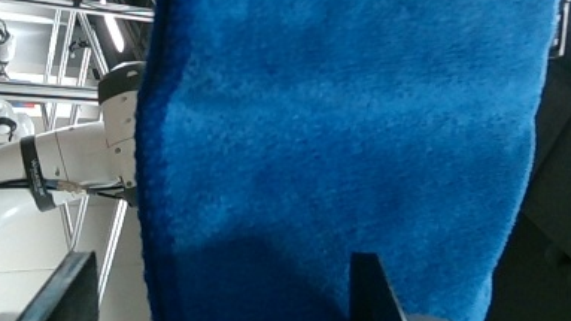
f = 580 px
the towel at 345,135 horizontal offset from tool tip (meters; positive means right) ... +0.033
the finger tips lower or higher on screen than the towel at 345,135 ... lower
